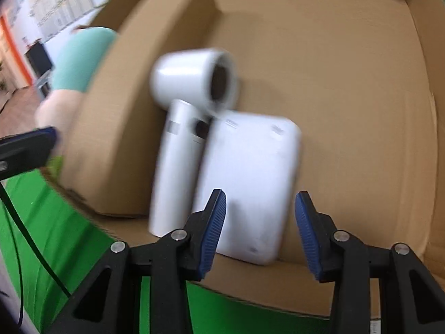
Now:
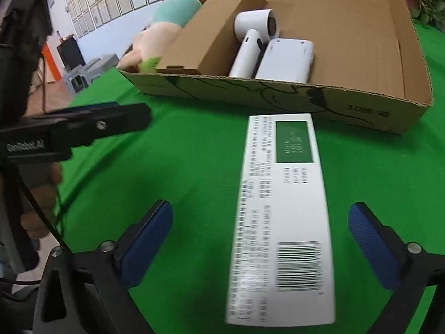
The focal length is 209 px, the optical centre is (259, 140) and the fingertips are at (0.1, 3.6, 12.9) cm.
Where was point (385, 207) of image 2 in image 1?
out of view
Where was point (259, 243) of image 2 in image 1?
out of view
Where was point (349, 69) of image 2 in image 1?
[357, 165]
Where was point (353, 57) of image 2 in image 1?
[364, 133]
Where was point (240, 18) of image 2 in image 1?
[160, 70]
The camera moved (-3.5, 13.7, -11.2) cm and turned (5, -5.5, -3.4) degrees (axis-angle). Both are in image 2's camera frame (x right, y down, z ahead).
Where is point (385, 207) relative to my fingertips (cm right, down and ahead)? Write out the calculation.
Same point in image 1: out of view, so can't triangulate
Estimated depth: about 15.7 cm
Right of the camera: about 11.3 cm
Down from the camera: about 6.0 cm
From the fingertips = (right, down, depth) - fingertips = (11.3, 6.0, 15.7) - (0.1, 3.6, 12.9) = (11.2, 2.4, 2.8) cm
Would closing now pinch that exact spot? no
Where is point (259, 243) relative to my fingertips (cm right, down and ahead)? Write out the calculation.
Same point in image 1: out of view, so can't triangulate
Estimated depth: about 13.2 cm
Right of the camera: about 0.0 cm
Down from the camera: about 7.2 cm
From the fingertips = (right, down, depth) - fingertips = (0.0, 7.2, 13.2) - (0.1, 3.6, 12.9) = (-0.1, 3.6, 0.3) cm
Would closing now pinch that exact spot? no
